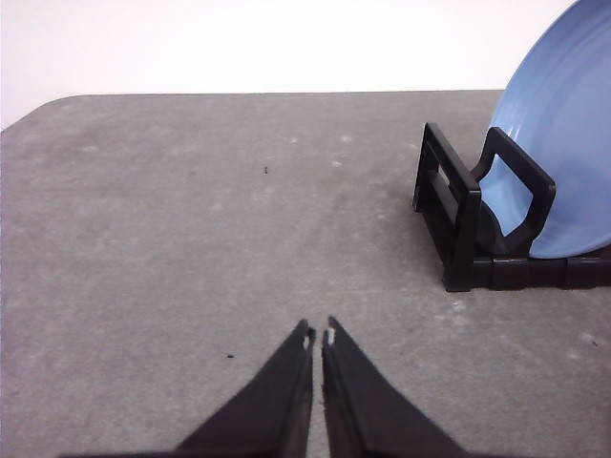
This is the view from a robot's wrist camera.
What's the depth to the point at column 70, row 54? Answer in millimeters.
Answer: 654 millimeters
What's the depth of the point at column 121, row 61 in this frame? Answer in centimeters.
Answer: 66.3 centimeters
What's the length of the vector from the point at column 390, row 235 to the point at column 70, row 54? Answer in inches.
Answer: 23.1 inches
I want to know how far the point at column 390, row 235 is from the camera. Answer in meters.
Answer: 0.360 meters
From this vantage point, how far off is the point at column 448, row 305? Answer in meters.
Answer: 0.291 meters
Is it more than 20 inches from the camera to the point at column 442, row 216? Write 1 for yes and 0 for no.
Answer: 0
